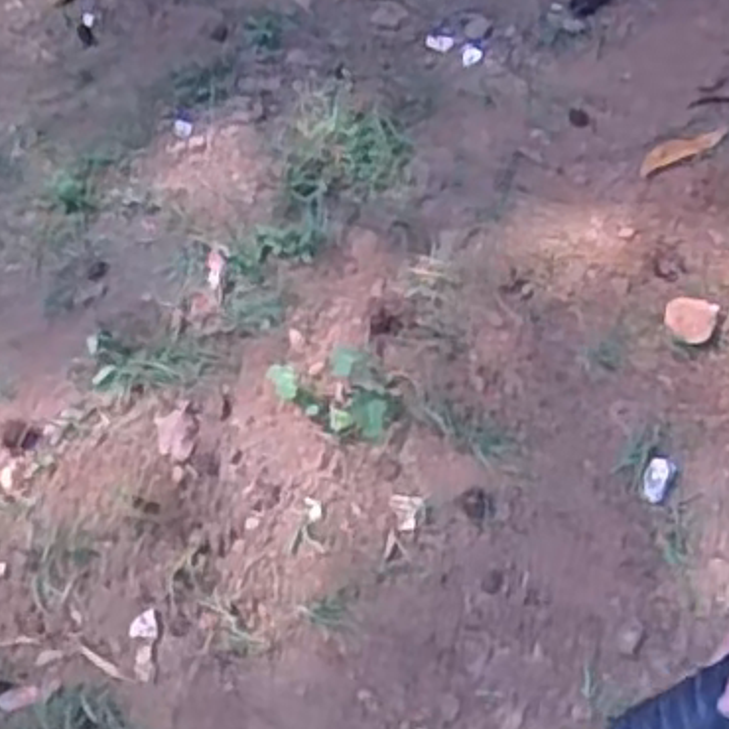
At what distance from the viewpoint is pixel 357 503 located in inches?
53.09

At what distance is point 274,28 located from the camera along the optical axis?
185.3 centimetres

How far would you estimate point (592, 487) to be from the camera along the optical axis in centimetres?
133.1

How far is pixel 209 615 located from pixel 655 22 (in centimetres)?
111.7

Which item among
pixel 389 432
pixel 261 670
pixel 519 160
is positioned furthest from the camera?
pixel 519 160

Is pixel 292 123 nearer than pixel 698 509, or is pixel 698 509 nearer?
pixel 698 509

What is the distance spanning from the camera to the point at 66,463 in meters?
1.432

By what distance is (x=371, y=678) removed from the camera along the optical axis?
1232mm

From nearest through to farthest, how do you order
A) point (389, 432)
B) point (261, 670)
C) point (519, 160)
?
point (261, 670)
point (389, 432)
point (519, 160)

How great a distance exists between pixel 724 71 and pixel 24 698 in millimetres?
1296

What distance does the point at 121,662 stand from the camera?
1.273 m

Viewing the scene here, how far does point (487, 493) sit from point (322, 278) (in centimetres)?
43.0

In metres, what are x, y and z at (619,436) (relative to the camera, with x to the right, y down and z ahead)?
(0.300, 0.085, 1.348)

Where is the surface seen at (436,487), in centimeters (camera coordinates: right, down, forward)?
(8.4, 14.5, 134.3)

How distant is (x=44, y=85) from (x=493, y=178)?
72.4 centimetres

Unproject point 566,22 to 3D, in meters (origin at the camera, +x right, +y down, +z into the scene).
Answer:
(0.309, -0.521, 1.788)

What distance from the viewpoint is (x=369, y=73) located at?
1.787 m

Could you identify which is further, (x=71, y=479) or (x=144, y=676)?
(x=71, y=479)

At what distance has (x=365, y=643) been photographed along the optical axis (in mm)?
1255

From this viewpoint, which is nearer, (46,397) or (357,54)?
(46,397)

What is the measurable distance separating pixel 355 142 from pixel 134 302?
0.391m

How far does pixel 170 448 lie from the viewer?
1.410 metres

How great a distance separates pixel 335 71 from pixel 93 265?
481 millimetres
